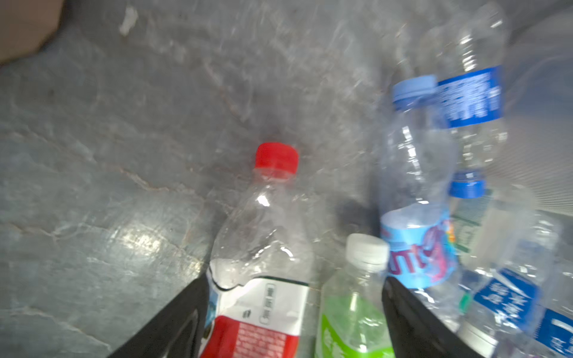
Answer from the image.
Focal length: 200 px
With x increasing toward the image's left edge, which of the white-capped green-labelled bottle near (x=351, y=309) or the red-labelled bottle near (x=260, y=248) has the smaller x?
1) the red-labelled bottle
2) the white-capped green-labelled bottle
2) the white-capped green-labelled bottle
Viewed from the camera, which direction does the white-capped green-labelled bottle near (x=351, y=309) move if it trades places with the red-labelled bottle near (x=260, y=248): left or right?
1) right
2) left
2) left
